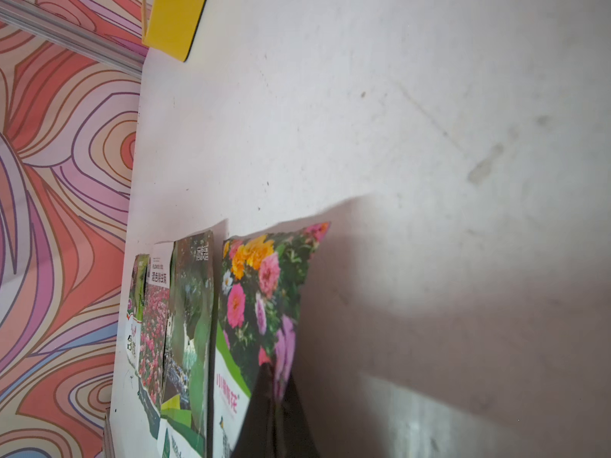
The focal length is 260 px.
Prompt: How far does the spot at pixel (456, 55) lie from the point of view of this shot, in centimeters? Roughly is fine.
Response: 7 cm.

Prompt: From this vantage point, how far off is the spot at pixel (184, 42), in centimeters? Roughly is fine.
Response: 26 cm.

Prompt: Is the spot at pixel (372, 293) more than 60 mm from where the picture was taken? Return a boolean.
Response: True

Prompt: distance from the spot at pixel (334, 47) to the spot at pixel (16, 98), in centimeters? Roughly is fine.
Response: 68 cm.

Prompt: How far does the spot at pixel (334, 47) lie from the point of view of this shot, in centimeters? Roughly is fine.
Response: 11 cm.

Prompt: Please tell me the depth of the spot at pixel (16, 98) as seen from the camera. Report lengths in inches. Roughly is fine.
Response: 17 in.

